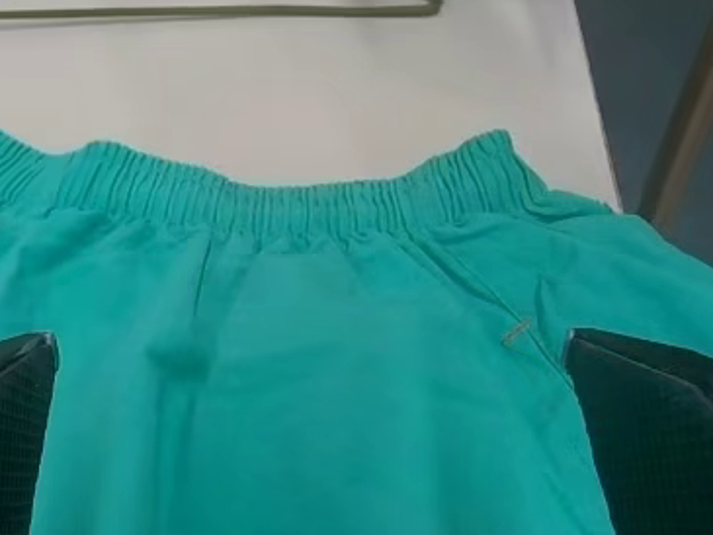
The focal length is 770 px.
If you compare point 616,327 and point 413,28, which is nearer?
point 616,327

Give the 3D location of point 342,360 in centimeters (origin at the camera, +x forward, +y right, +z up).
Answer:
(19.9, -0.4, -2.4)

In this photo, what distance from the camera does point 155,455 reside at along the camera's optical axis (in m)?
0.174

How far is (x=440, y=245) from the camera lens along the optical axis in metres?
0.230

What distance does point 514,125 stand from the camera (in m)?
0.292

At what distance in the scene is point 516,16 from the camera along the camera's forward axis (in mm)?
345

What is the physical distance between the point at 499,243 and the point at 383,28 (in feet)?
0.495

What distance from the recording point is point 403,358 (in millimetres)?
200

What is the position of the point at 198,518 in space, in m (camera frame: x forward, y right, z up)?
(0.166, -0.035, -0.056)

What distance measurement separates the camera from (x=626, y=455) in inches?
3.68

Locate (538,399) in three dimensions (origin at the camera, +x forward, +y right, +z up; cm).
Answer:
(19.4, 4.4, -3.3)

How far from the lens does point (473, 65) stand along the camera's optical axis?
0.319m

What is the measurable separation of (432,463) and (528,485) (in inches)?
0.83

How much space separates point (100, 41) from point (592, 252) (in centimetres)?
23.1

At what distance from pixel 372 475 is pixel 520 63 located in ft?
0.667

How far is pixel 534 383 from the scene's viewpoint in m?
0.197

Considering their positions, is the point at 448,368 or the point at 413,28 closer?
the point at 448,368

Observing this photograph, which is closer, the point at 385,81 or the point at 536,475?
the point at 536,475

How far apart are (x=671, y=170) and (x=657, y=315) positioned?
2.039 feet

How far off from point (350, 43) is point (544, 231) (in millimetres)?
146

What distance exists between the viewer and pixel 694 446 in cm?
8.0
